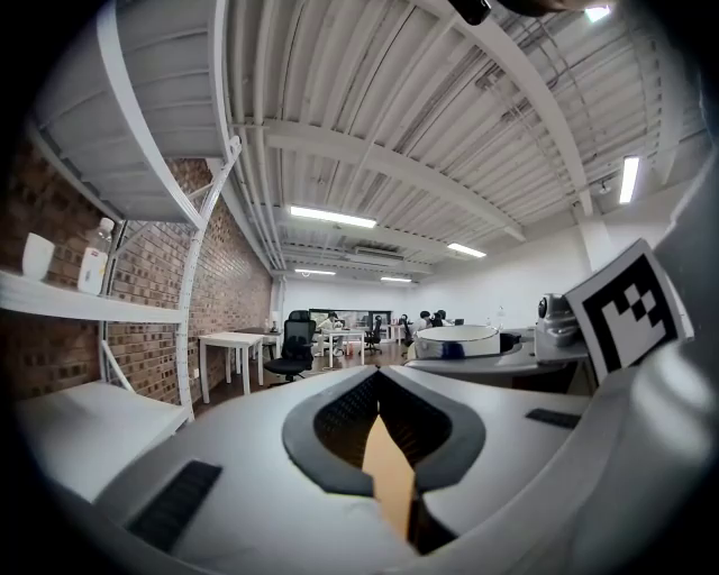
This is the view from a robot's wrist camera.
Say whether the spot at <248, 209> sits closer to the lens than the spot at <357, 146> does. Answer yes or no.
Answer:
no
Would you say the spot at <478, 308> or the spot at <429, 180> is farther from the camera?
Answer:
The farther one is the spot at <478, 308>.
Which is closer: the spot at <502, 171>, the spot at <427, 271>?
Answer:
The spot at <502, 171> is closest.
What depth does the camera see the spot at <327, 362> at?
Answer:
Depth: 3.27 m.
